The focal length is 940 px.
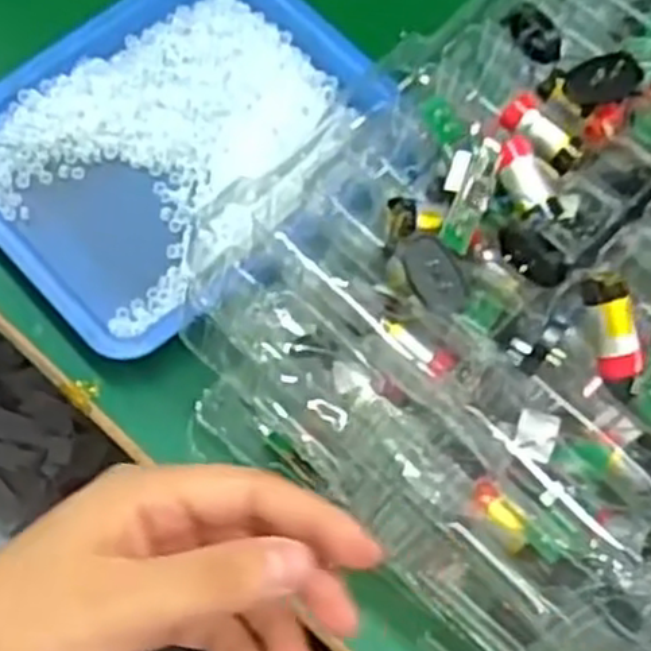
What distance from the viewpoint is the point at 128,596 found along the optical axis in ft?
0.866

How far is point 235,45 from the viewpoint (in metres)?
0.556

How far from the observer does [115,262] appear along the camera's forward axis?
0.497 m

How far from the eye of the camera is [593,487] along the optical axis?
0.379 m

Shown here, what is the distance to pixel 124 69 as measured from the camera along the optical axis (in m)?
0.539

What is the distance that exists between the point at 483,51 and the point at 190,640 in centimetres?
28.0

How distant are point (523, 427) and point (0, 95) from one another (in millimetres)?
326

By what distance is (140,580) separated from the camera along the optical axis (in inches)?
10.51

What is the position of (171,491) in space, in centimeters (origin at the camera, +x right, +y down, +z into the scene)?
(-4.9, 5.3, 29.3)

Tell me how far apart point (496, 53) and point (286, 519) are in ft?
0.797

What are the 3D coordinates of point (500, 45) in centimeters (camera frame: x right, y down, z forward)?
(7.1, -11.6, 44.0)

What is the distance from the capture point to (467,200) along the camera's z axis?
391mm

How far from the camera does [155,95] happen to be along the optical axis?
53.3 centimetres

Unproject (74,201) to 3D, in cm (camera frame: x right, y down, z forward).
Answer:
(-13.7, -6.7, 51.2)

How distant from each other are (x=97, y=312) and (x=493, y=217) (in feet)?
0.648

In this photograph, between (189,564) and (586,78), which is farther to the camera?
(586,78)

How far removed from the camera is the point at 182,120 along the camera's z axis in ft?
1.730

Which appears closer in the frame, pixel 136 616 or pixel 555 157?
pixel 136 616

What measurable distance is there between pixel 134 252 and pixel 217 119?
0.088 m

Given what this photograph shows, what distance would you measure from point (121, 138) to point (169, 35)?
0.072m
